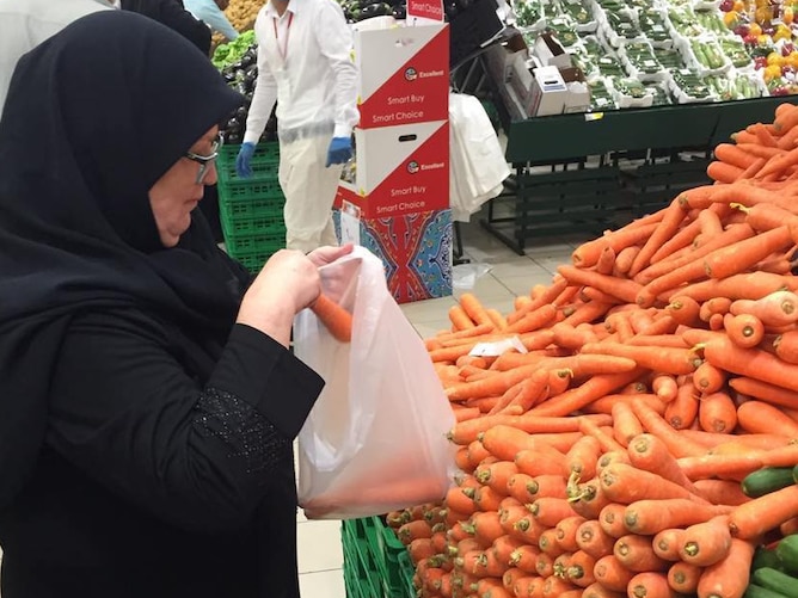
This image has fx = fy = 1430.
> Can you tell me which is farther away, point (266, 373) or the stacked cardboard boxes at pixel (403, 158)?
The stacked cardboard boxes at pixel (403, 158).
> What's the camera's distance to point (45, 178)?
1.51 meters.
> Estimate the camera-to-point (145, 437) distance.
1.46 meters.
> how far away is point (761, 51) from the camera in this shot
5.53 meters.
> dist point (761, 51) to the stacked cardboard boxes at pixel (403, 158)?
1.84 meters.
